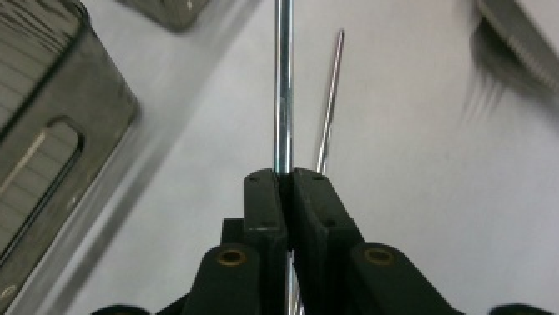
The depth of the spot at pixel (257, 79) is 203 millimetres.
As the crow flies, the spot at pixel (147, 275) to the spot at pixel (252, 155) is 80 millimetres.
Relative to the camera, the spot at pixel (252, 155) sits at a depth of 192 millimetres.
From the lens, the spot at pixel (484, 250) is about 190 millimetres away.
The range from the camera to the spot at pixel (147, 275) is 172 millimetres.
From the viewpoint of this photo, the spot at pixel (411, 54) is 215 millimetres away.
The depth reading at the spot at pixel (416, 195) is 194 millimetres.
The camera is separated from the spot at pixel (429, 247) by 188 millimetres.
